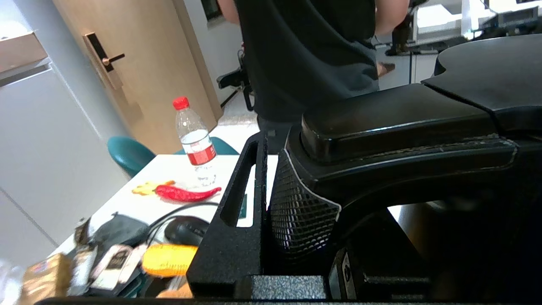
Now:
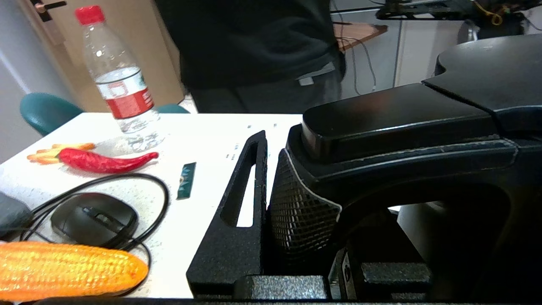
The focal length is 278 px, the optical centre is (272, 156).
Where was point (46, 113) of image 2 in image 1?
[127, 153]
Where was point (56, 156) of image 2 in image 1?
[153, 191]
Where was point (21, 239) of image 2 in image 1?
[146, 244]
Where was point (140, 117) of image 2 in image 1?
[208, 163]
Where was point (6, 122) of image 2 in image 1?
[80, 155]
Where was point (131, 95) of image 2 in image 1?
[204, 150]
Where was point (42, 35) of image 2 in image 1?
[106, 83]
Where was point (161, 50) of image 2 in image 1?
[196, 84]
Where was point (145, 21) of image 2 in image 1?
[183, 60]
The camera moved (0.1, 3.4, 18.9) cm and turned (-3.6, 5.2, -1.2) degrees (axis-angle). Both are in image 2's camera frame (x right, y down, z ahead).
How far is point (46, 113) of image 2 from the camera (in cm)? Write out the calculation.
In image 1: (127, 153)
Lens distortion: small
With the camera's turn undone = (127, 153) rotated by (3.6, -5.2, 1.2) degrees = (93, 131)
Shift in x = 93 − 46 = 47 px
Pixels from centre = 93 − 272 = -179 px
Depth = (focal length × move right − pixels from centre × move ahead) / shift = (278 × 0.1 − (-179) × 18.9) / 47 = (27.8 − (-3383.1)) / 47 = 3410.9 / 47 = 72.6 cm
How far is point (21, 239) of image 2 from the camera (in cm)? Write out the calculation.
In image 1: (146, 244)
Lens distortion: small
With the camera's turn undone = (146, 244) rotated by (3.6, -5.2, 1.2) degrees = (115, 226)
Shift in x = 115 − 21 = 94 px
Pixels from centre = 115 − 272 = -157 px
Depth = (focal length × move right − pixels from centre × move ahead) / shift = (278 × 0.1 − (-157) × 18.9) / 94 = (27.8 − (-2967.3)) / 94 = 2995.1 / 94 = 31.9 cm
